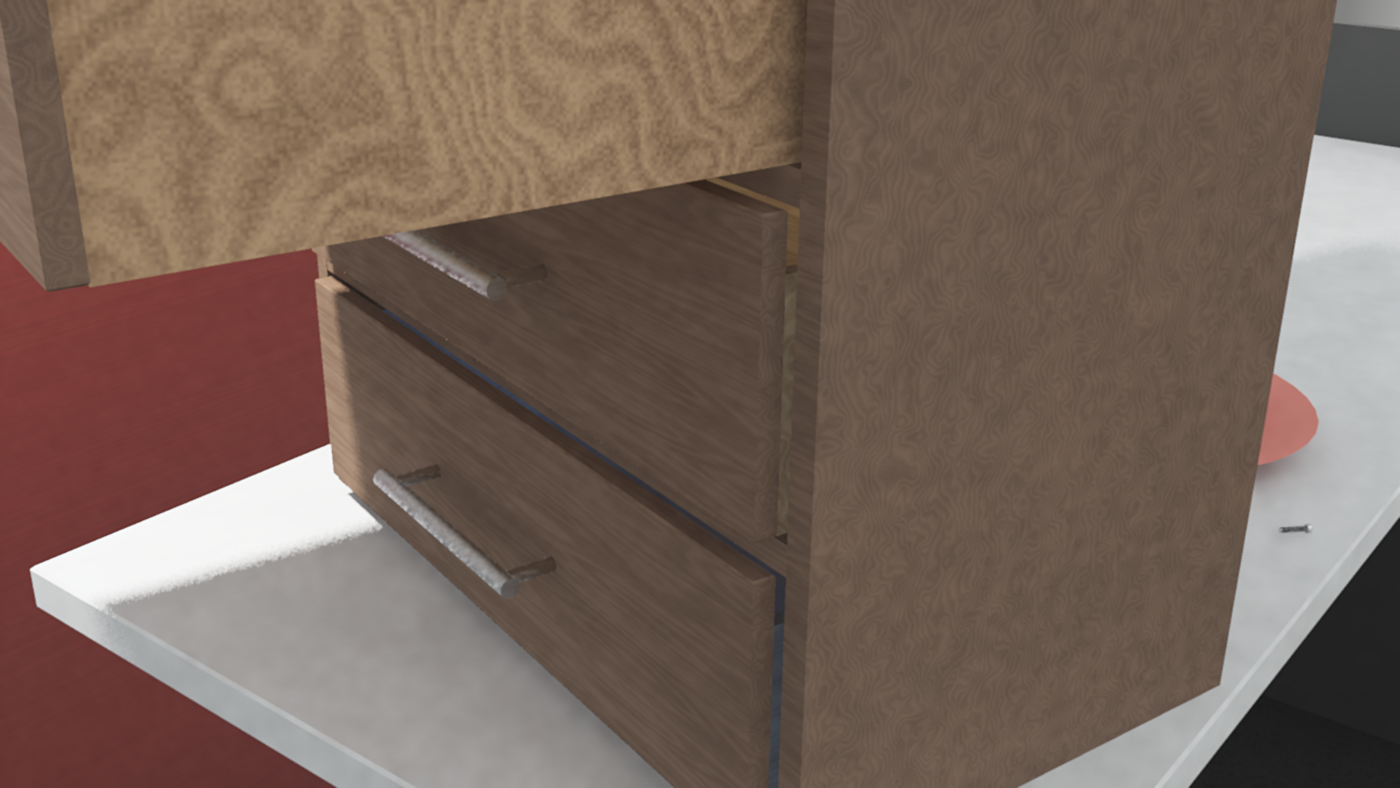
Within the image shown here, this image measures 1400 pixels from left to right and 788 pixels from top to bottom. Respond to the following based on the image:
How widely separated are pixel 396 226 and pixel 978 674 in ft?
1.192

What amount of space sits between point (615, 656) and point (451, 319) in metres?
0.205

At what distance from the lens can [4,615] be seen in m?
1.334

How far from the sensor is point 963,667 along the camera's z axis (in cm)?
69.4

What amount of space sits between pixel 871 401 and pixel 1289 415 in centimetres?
65.2

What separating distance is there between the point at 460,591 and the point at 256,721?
14.8cm

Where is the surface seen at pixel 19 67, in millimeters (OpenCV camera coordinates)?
(-179, -86, 401)

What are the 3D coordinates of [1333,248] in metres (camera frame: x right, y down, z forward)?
(0.655, -0.150, 1.574)

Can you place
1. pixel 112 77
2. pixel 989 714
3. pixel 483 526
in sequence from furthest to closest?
pixel 483 526
pixel 989 714
pixel 112 77

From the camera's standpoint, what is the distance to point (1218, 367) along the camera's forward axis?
73.4cm

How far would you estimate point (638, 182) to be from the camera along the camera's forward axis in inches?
20.89

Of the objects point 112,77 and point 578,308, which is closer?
point 112,77

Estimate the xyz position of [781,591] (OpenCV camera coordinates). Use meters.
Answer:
(0.048, 0.115, 0.890)

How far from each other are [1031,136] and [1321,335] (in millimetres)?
846

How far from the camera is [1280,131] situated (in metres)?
0.700

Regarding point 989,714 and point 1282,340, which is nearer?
point 989,714

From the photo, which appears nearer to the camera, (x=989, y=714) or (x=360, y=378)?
(x=989, y=714)

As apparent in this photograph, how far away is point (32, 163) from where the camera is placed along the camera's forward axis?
0.411 meters

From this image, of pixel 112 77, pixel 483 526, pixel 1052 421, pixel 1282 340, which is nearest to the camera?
pixel 112 77

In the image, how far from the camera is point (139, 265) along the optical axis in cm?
43.9

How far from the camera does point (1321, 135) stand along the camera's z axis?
203.2cm

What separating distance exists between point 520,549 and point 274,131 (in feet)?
1.293

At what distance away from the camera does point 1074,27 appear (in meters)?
0.597
